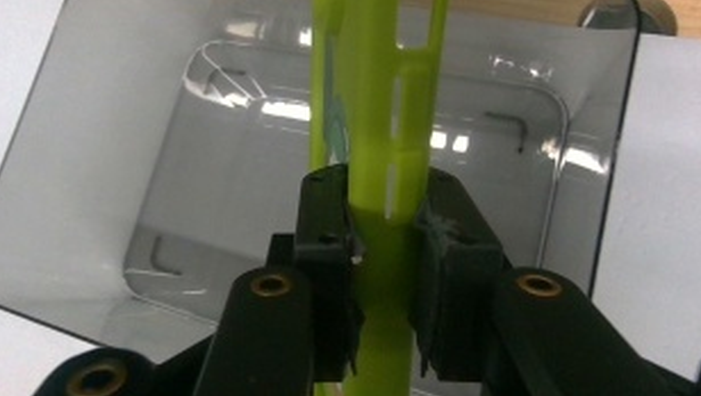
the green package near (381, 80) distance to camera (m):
0.077
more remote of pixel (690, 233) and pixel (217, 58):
pixel (217, 58)
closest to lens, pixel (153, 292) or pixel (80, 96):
pixel (80, 96)
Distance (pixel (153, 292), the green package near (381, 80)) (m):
0.249
